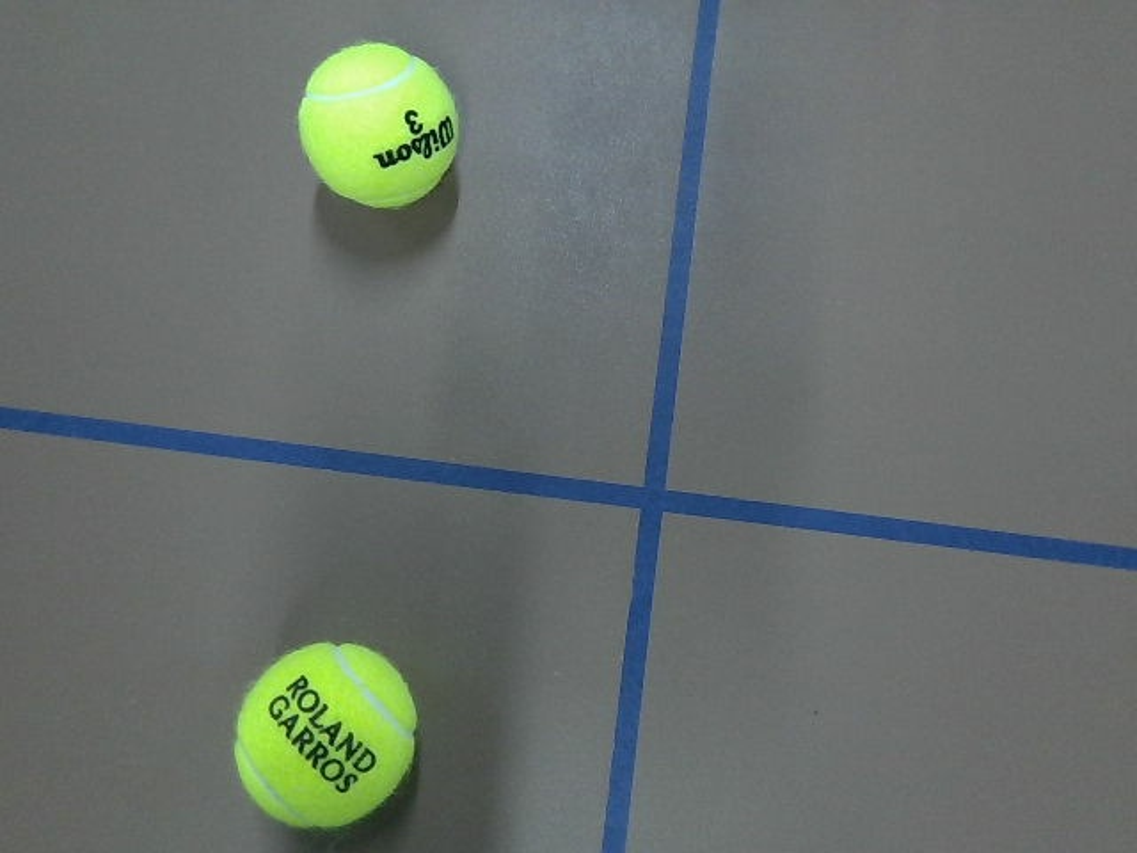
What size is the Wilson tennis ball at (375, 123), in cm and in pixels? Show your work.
True size ≈ 6.7 cm
Edges: (302, 99), (455, 150)
Size in pixels = √((455 − 302)² + (150 − 99)²) = 161 px
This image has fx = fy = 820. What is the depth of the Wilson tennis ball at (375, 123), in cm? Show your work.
Distance from the camera = focal length × true size ÷ size in pixels = 820 × 6.7 ÷ 161 = 34.1 cm
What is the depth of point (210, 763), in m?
0.360
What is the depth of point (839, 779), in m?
0.359
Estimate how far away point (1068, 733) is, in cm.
36.3
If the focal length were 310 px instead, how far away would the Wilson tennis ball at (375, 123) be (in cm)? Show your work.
Distance from the camera = focal length × true size ÷ size in pixels = 310 × 6.7 ÷ 161 = 12.9 cm
